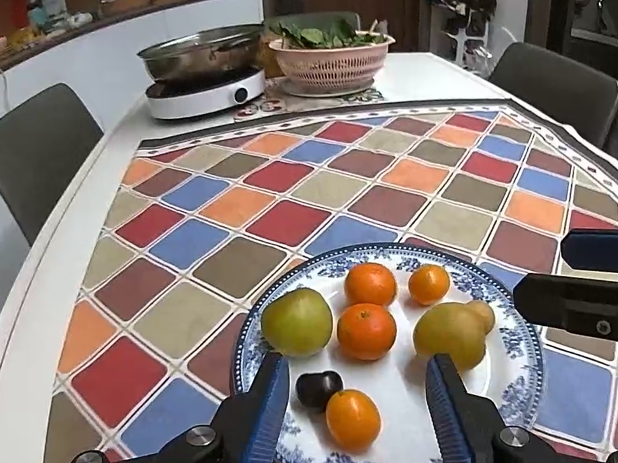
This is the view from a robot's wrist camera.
Q: If we cropped this photo down to only its left half, would the yellowish pear still be in it?
A: No
Q: Supposing the image were spun a quarter turn four times, would the yellowish pear lie to the right or left of the green apple?
A: Right
